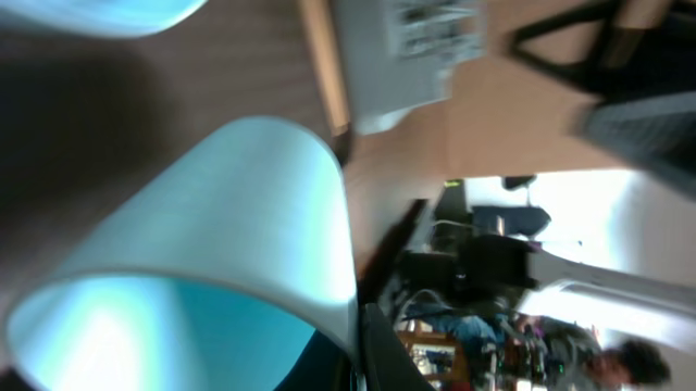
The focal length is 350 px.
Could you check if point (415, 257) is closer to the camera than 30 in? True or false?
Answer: True.
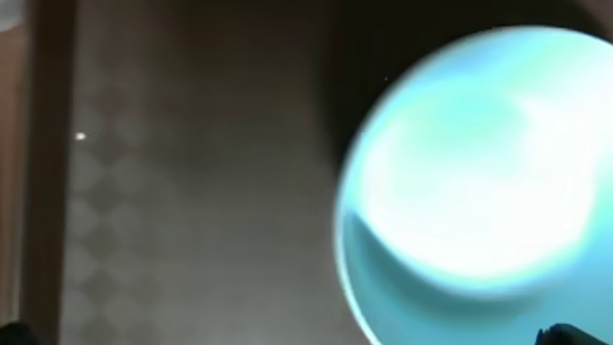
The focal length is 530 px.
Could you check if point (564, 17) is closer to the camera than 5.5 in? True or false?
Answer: False.
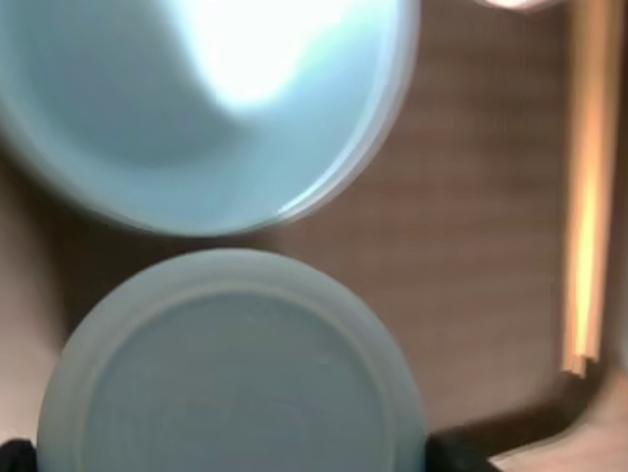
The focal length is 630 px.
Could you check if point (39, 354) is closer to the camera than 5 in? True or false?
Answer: False.
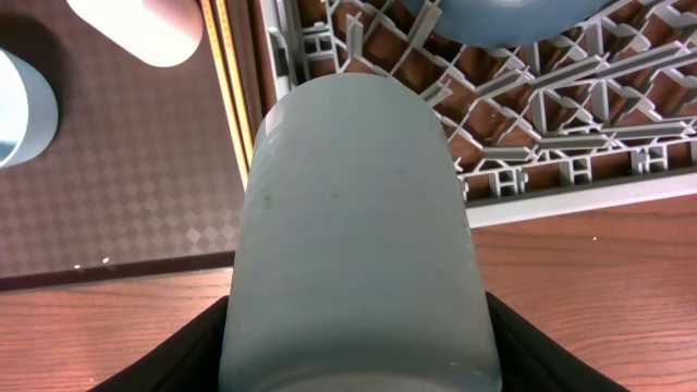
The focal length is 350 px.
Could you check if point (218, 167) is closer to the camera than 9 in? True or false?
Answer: False.
